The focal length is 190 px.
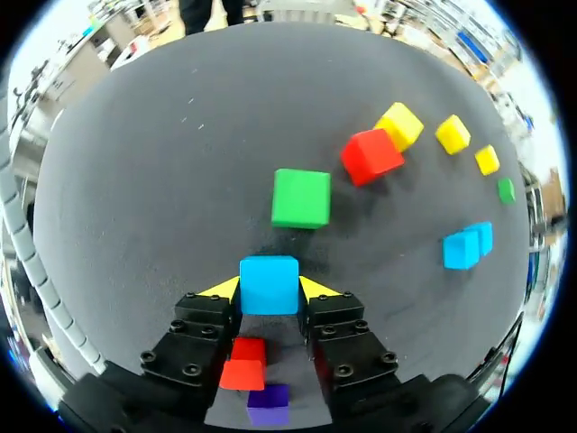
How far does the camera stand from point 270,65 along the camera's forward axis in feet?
0.509

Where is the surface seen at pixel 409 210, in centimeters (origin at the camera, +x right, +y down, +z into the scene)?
(10.8, 0.0, 12.8)

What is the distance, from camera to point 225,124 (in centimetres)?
14.2

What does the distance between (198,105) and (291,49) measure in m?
0.127

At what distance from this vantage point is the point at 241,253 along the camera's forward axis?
0.407 feet

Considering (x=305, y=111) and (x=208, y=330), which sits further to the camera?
(x=305, y=111)

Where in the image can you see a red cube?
(244, 363)

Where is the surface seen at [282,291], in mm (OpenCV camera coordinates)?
(3, 39, 85)

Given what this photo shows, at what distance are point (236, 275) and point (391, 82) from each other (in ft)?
0.830

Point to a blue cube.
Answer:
[269,284]

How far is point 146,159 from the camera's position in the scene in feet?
0.451

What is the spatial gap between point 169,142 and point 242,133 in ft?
0.219

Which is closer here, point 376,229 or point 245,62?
point 376,229

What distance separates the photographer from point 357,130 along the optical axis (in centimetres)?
14.0

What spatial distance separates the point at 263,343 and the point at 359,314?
0.078 metres

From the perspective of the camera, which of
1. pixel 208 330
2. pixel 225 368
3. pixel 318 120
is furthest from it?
pixel 318 120

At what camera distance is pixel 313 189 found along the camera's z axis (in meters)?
0.101

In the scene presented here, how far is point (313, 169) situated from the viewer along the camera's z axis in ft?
0.440

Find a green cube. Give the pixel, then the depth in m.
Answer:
(301, 198), 0.100 m

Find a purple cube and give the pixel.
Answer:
(269, 402)

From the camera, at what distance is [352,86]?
0.150 meters
